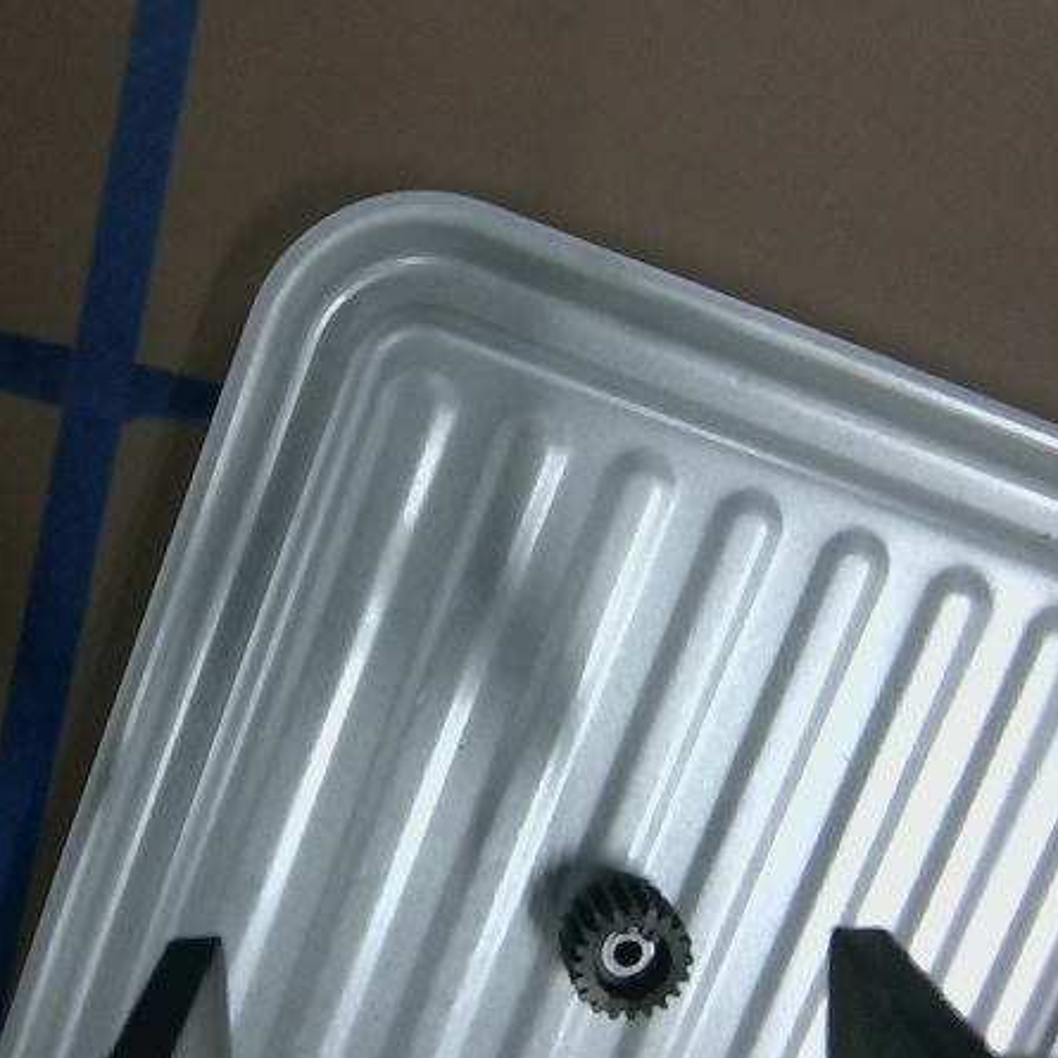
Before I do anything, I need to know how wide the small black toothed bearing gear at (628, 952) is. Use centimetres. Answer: Probably around 2.1 cm.
